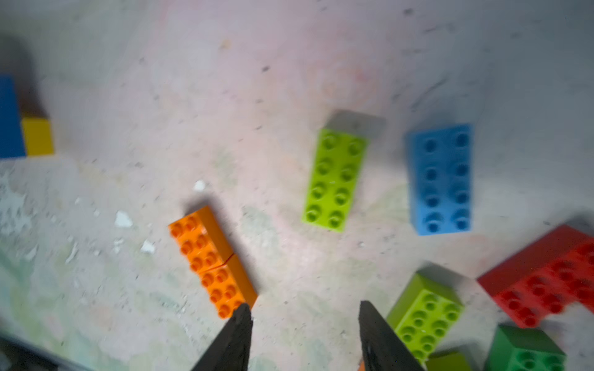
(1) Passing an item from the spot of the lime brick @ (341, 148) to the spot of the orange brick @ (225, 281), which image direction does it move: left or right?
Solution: left
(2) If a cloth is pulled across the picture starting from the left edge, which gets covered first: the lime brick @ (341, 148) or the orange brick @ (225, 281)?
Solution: the orange brick
